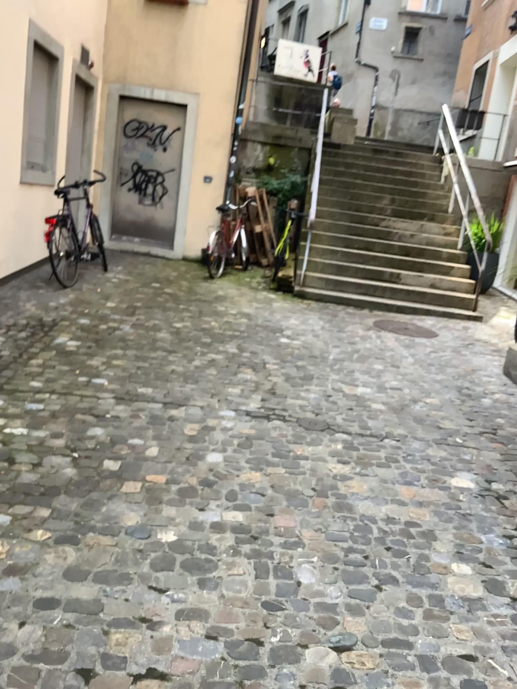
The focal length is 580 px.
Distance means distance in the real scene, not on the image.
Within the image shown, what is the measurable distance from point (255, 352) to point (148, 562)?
2607 millimetres

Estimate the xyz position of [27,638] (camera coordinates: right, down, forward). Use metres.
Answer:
(-0.73, 0.95, 1.83)

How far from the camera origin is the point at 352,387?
4195 millimetres

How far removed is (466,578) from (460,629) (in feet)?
0.96

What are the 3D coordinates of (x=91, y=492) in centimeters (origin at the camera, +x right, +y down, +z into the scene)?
(-74, 70, 258)

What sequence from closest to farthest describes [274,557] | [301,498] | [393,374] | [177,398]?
[274,557] → [301,498] → [177,398] → [393,374]

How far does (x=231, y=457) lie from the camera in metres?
3.04

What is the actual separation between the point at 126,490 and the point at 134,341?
2.03 meters

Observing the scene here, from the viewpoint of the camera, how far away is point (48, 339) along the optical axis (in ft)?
14.3

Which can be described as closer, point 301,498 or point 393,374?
point 301,498

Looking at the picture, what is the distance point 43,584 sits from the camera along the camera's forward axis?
2.05 metres

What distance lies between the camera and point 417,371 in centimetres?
475

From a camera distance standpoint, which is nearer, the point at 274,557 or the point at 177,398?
the point at 274,557

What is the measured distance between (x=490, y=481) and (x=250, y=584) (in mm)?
1569

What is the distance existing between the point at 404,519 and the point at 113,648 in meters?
1.41

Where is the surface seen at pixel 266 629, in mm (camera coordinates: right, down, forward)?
(31, 995, 1966)

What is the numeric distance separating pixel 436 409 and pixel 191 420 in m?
1.73

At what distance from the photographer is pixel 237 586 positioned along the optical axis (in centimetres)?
214

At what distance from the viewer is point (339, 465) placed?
10.1 feet

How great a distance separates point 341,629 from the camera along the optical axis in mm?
2008

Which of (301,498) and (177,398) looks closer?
(301,498)

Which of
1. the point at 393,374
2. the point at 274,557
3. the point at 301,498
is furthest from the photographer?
the point at 393,374

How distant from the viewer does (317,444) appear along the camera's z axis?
3291 millimetres
